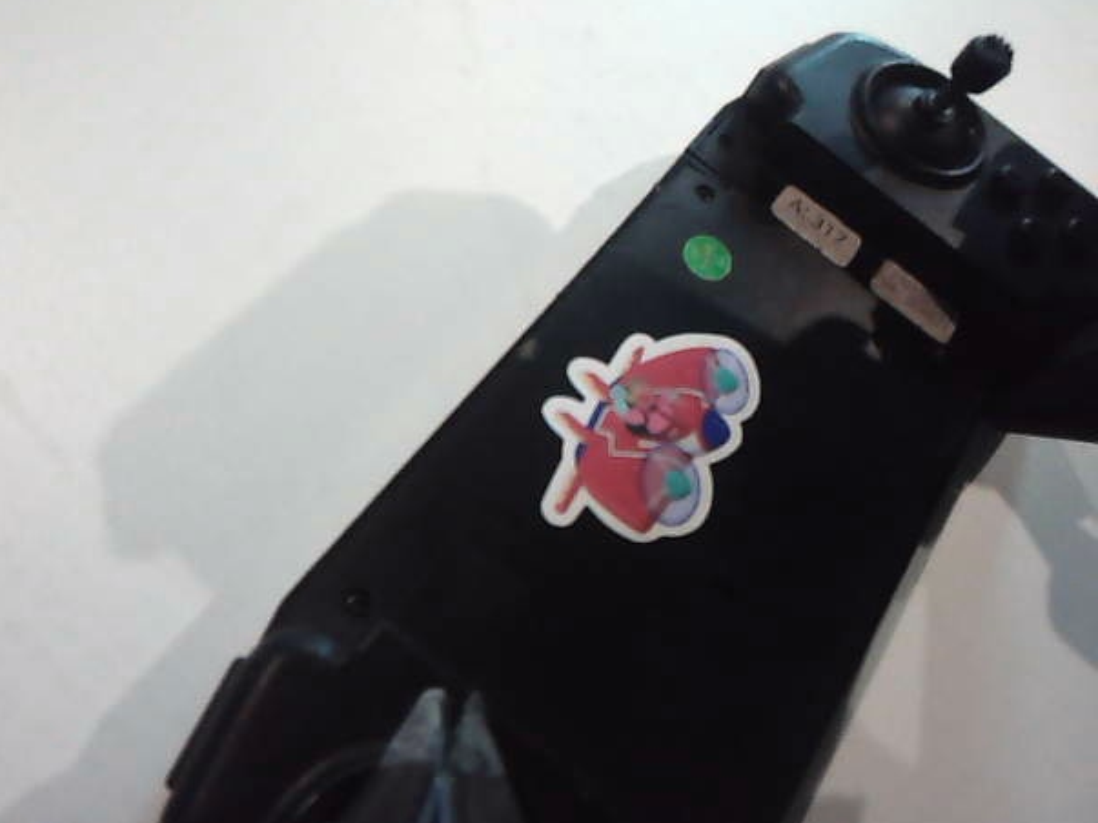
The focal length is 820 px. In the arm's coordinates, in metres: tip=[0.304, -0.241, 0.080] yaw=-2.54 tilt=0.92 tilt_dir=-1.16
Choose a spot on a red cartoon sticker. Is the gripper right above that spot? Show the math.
Red cartoon sticker: pixel (647, 432)
Spot straight below the gripper: (398, 734)
Error right in the picture ≈ 0.034 m
Error up in the picture ≈ 0.048 m
Picture right, in the arm's axes = (cos(yaw), sin(yaw)) = (cos(-2.54), sin(-2.54)) = (-0.824, -0.566)
Picture up, in the arm's axes = (-sin(yaw), cos(yaw)) = (0.566, -0.824)
Move = error right × picture right + error up × picture up = 0.034 × (-0.824, -0.566) + 0.048 × (0.566, -0.824) = (-0.001, -0.059) m
New position = tip + move = (0.304, -0.241) + (-0.001, -0.059) = (0.303, -0.300) m
Distance to move = √((-0.001)² + (-0.059)²) = 0.059 m
Lined up (within 0.02 m)? 0.059 ≥ 0.02, so no
